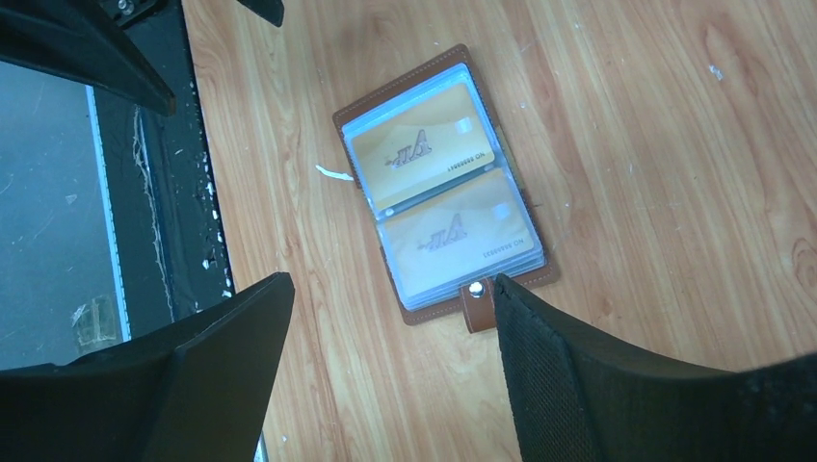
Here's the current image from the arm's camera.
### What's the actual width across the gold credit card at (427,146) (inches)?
2.1 in or so.

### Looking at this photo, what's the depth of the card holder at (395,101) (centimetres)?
The camera is 27.4 cm from the card holder at (395,101).

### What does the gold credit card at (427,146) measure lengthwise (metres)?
0.087 m end to end.

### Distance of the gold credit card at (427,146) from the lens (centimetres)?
About 26.7 cm from the camera.

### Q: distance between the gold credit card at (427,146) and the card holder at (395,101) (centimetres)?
About 3.8 cm apart.

